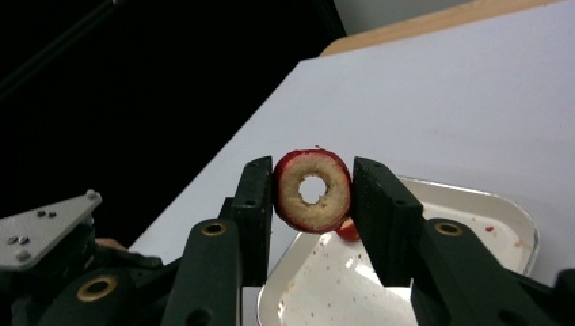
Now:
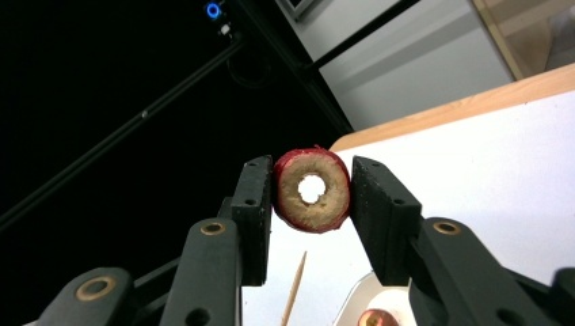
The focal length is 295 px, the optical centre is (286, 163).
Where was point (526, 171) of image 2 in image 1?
[525, 81]
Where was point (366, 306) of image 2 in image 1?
hidden
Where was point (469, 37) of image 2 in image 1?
out of view
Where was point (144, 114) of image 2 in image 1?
[115, 0]
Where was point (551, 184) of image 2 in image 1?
[547, 94]
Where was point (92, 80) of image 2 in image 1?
out of view
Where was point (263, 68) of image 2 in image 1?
out of view
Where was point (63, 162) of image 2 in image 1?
[26, 51]
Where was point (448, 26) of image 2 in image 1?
out of view
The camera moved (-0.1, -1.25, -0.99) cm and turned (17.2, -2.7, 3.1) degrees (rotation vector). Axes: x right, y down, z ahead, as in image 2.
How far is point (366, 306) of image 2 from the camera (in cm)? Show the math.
Match in image 1: hidden, so can't triangulate
Depth: about 25.2 cm
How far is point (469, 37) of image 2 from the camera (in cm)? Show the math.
Match in image 1: out of view, so can't triangulate
Depth: about 132.6 cm
